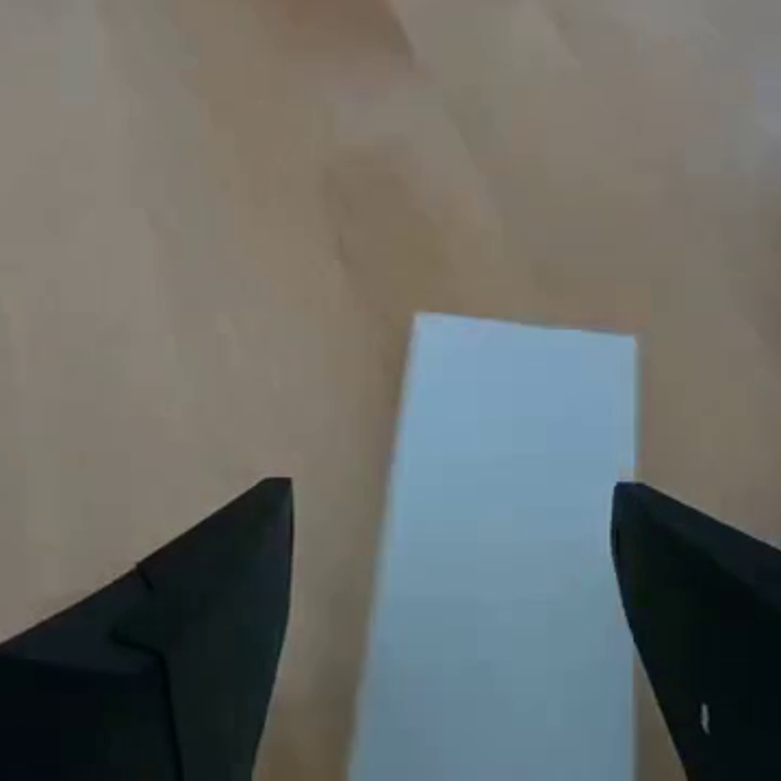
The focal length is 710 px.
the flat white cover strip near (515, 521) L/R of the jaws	right
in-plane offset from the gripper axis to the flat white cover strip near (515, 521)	0.7 in to the right / 0.8 in down
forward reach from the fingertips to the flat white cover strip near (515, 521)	1.3 in
